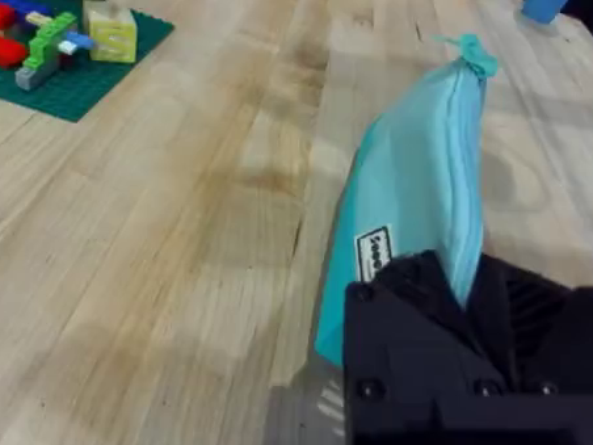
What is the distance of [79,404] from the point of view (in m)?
0.192

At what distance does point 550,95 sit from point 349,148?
1.096 feet

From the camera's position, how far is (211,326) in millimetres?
229

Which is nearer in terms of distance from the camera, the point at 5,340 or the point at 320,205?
the point at 5,340

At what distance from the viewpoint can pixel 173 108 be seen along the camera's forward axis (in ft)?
1.125

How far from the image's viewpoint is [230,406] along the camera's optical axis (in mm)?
205

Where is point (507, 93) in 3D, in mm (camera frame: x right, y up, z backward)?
(235, 143, -517)

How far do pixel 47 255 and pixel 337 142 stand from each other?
21.1cm

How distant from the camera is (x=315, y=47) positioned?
0.471 m

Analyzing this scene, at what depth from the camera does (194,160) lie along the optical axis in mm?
309

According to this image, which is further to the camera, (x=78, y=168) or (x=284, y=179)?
(x=284, y=179)

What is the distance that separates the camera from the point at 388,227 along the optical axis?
223 mm

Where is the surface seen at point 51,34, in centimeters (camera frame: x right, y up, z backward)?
(-15.1, 11.7, -31.2)

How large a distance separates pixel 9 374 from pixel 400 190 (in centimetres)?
18.1

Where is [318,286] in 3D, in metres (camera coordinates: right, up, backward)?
(0.012, -0.035, -0.262)

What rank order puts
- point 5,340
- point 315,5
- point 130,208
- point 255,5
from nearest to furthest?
point 5,340
point 130,208
point 255,5
point 315,5

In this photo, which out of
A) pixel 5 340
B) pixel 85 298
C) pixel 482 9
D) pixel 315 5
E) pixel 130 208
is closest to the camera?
pixel 5 340

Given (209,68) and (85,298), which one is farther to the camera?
(209,68)

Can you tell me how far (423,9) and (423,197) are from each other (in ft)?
1.715

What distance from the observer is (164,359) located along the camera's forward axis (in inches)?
8.38

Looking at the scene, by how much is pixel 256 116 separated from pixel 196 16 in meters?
0.153

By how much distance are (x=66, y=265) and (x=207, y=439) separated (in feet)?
0.350

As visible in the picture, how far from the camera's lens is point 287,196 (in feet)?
1.010
